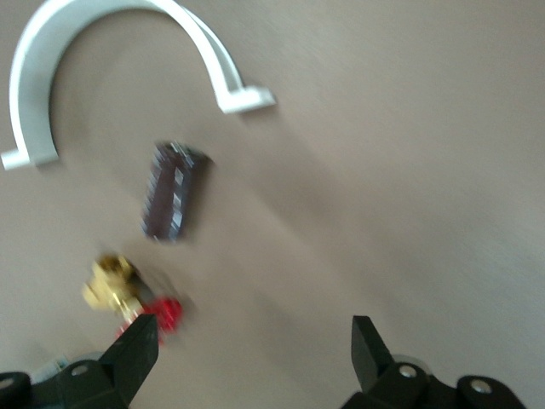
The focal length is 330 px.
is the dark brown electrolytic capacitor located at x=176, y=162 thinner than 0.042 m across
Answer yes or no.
yes
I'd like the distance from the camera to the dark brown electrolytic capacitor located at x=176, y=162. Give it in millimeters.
roughly 211 mm
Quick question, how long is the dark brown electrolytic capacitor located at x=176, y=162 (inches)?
roughly 2.5 in
